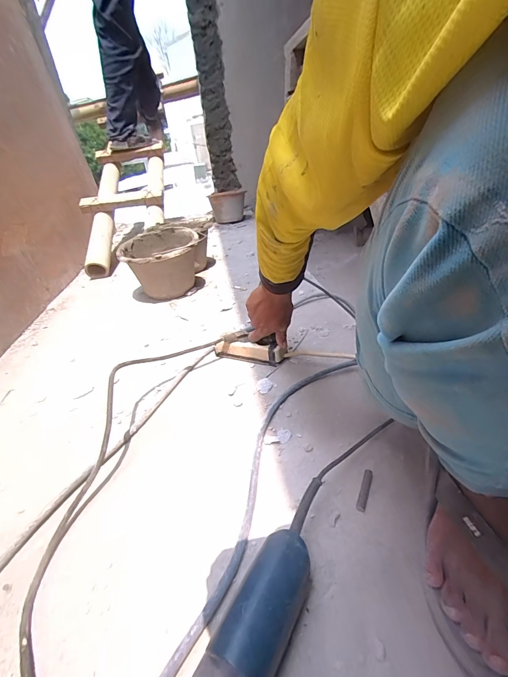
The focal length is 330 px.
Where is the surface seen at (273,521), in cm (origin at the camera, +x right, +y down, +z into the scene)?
(2.3, 22.1, 39.3)

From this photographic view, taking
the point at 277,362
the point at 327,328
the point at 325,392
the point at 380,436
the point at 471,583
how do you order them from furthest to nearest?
the point at 327,328, the point at 277,362, the point at 325,392, the point at 380,436, the point at 471,583

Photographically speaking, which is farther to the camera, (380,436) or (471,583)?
(380,436)

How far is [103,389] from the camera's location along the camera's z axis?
25.54 inches

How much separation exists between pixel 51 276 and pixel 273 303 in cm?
92.4

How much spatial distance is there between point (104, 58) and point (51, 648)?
5.609 feet

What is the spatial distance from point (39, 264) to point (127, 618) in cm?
107.7

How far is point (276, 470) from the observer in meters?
0.450

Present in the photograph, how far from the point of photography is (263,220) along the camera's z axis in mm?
395

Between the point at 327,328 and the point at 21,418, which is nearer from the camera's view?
the point at 21,418

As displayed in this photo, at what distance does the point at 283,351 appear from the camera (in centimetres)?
65.2

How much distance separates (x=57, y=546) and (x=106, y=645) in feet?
0.425

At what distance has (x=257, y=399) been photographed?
0.575 m

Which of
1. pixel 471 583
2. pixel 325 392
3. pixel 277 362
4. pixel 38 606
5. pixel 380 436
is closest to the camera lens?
pixel 471 583

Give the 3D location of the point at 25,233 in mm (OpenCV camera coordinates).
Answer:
(-717, -329, 1024)

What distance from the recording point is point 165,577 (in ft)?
1.171

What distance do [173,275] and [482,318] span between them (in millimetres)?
892

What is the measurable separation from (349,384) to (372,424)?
0.095 meters

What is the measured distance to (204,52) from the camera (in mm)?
1581

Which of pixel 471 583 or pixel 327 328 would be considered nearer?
pixel 471 583

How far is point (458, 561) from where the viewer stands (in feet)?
0.995

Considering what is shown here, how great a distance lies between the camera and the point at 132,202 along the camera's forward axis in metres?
1.297

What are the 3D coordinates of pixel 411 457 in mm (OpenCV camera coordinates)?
(212, 161, 444)
